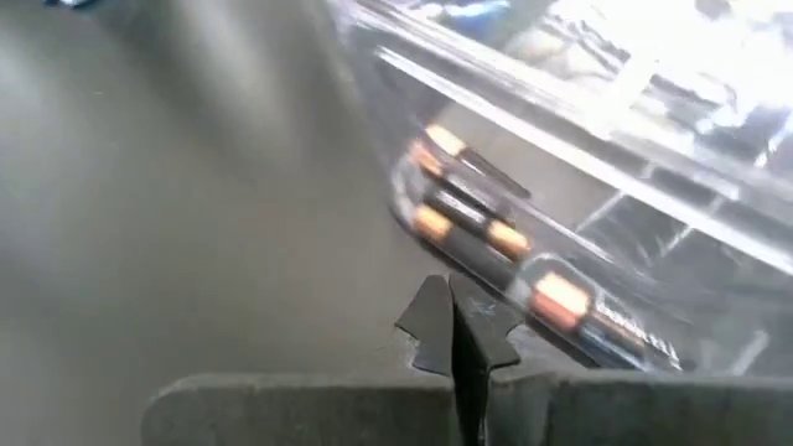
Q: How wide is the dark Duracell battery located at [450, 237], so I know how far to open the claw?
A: 12 millimeters
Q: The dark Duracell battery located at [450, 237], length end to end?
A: 48 millimeters
